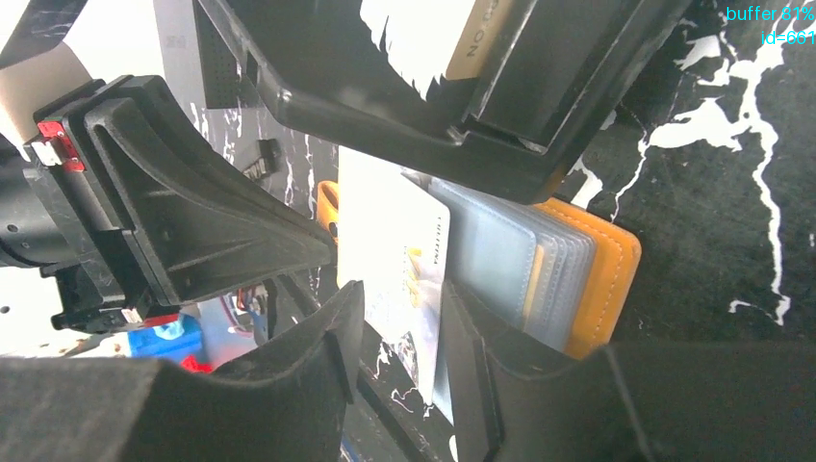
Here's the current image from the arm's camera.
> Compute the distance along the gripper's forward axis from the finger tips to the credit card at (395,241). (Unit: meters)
0.029 meters
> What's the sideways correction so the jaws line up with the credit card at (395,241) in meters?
left: 0.003 meters
